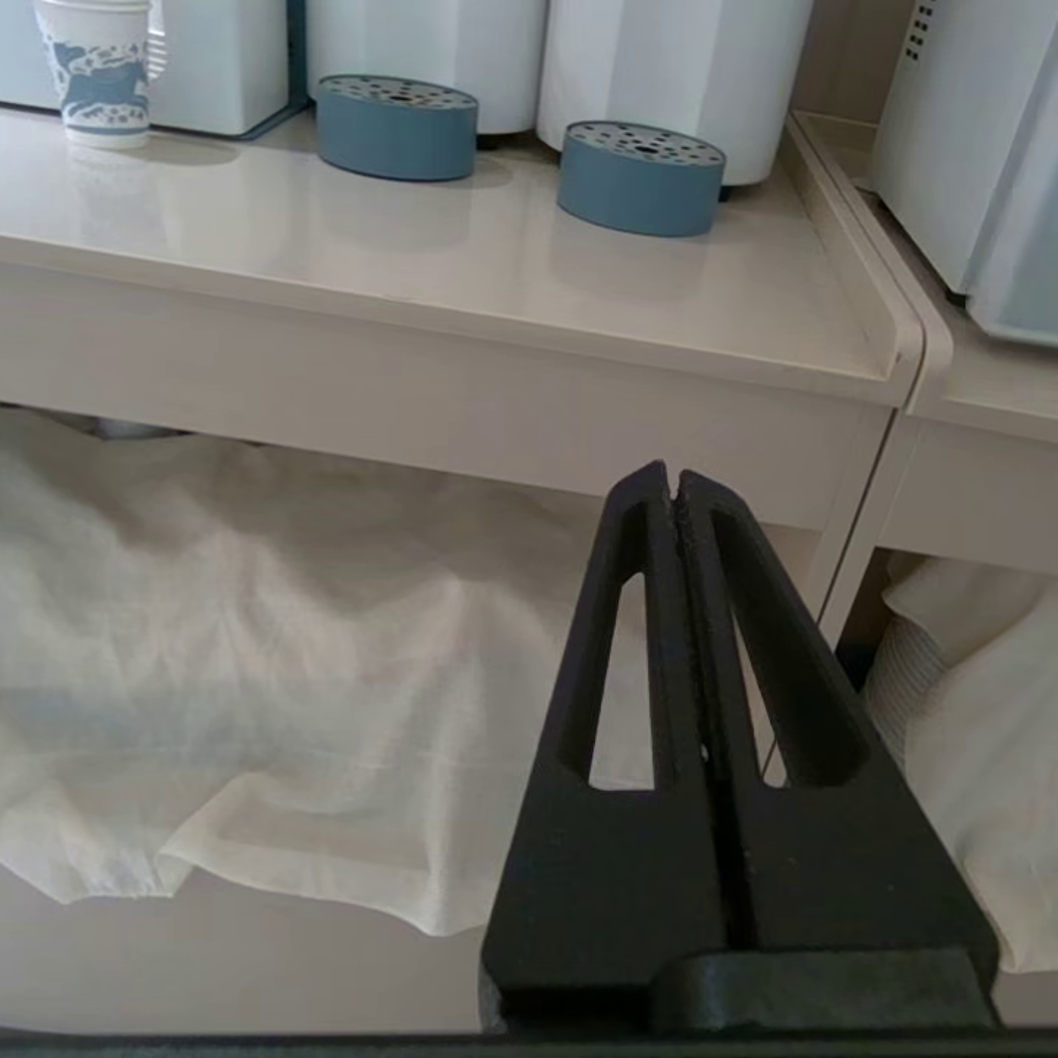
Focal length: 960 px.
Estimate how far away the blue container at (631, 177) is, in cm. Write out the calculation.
Actual size ≈ 11.2 cm
Edges: (562, 166), (720, 192)
Size in the image = √((720 − 562)² + (192 − 166)²) = 160 px
Depth = focal length × actual size ÷ size in the image = 960 × 11.2 ÷ 160 = 67.2 cm
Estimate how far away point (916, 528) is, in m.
0.57
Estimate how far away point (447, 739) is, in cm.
77.7
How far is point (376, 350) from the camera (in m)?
0.52
